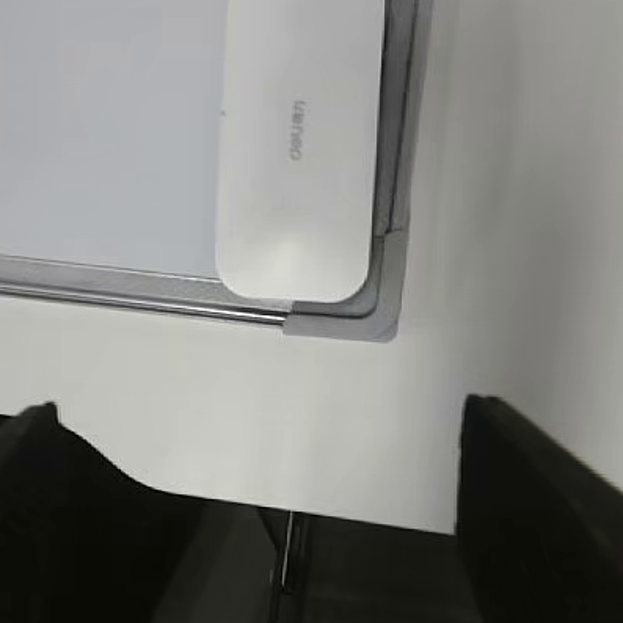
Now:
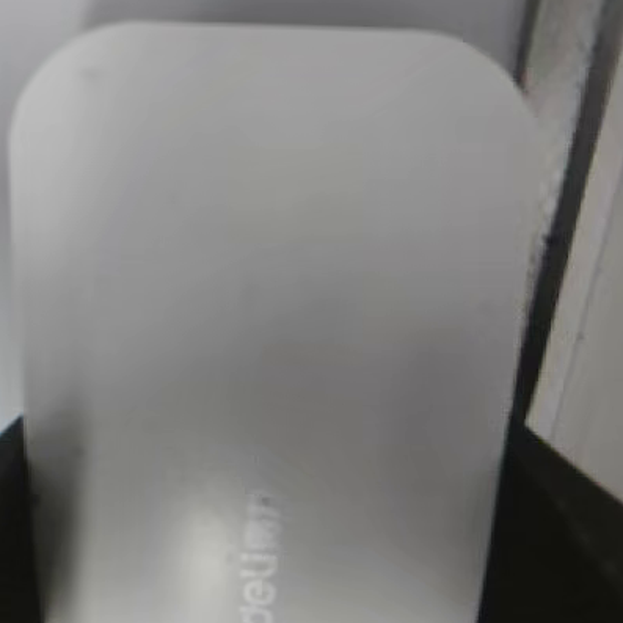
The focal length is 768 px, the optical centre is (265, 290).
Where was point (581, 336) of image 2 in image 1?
[439, 122]
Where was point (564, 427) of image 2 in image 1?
[436, 167]
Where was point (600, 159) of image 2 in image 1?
[437, 46]
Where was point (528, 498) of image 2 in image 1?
on the gripper
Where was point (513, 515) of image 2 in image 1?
on the gripper
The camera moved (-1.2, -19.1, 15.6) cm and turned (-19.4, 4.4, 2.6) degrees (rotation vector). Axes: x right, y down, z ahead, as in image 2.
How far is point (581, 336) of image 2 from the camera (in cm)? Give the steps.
Same point in image 1: (439, 122)
Lens distortion: small
Without the rotation = (439, 122) rotated by (19.4, -4.4, -2.6) degrees = (383, -188)
Shift in y = -188 - 336 = -524 px
Pixels from centre = -188 - 290 = -478 px
Depth = (focal length * move down - pixels from centre * move ahead) / shift = (768 * (-19.1) - (-478) * 15.6) / (-524) = (-14668.8 - (-7456.8)) / (-524) = -7212 / (-524) = 13.8 cm
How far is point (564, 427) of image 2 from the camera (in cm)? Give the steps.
Same point in image 1: (436, 167)
Lens distortion: small
Without the rotation = (436, 167) rotated by (19.4, -4.4, -2.6) degrees = (379, -130)
Shift in y = -130 - 427 = -557 px
Pixels from centre = -130 - 290 = -420 px
Depth = (focal length * move down - pixels from centre * move ahead) / shift = (768 * (-19.1) - (-420) * 15.6) / (-557) = (-14668.8 - (-6552)) / (-557) = -8116.8 / (-557) = 14.6 cm
